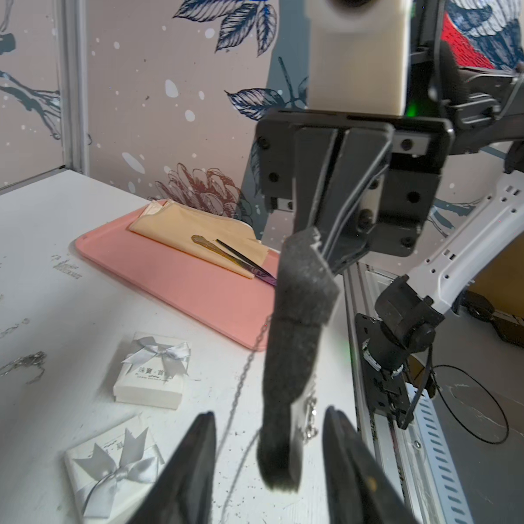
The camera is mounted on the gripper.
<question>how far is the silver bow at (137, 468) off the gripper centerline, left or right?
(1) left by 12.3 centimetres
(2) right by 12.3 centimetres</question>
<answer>1</answer>
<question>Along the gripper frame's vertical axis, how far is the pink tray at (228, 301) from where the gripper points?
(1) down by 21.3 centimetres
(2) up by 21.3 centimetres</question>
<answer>1</answer>
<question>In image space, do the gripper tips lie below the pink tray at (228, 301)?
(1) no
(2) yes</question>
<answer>2</answer>
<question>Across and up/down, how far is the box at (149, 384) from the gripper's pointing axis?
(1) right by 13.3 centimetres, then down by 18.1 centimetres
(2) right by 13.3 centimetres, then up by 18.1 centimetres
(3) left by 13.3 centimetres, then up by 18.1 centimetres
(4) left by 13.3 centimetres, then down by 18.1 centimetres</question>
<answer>4</answer>
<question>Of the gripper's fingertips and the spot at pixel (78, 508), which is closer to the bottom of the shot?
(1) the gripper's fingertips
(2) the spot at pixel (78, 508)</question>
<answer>2</answer>
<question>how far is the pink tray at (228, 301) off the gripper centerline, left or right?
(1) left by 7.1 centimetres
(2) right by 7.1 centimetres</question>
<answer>1</answer>
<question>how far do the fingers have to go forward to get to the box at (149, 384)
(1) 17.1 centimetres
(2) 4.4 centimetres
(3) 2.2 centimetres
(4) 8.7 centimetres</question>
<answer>1</answer>
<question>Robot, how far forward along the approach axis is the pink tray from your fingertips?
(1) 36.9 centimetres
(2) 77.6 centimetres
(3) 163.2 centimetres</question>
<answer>1</answer>
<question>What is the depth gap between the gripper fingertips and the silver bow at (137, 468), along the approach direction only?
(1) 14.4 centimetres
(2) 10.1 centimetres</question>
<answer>2</answer>
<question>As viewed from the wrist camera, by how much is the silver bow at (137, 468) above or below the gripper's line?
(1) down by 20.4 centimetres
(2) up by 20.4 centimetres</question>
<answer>1</answer>
